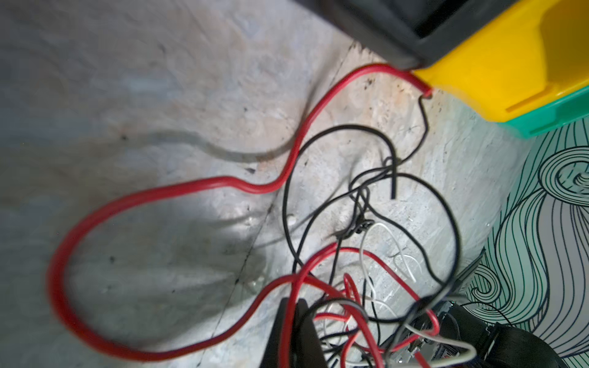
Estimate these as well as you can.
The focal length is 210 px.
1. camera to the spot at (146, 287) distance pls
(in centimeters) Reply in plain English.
The camera is separated from the spot at (146, 287) by 6.9 cm.
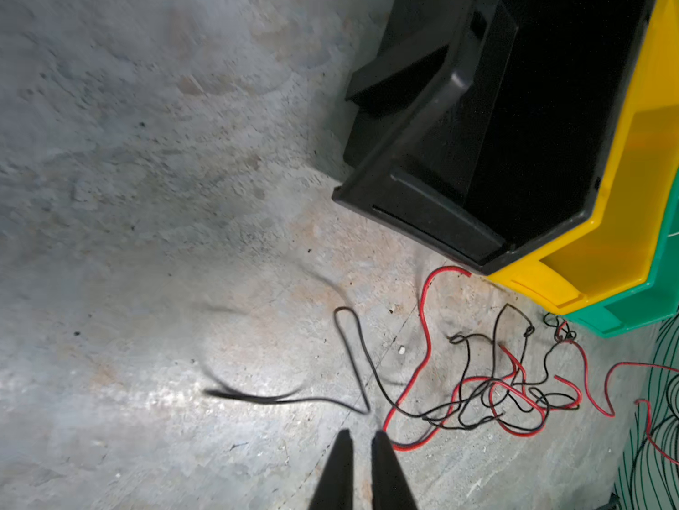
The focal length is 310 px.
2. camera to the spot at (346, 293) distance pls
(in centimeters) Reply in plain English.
The camera is separated from the spot at (346, 293) by 17.9 cm.
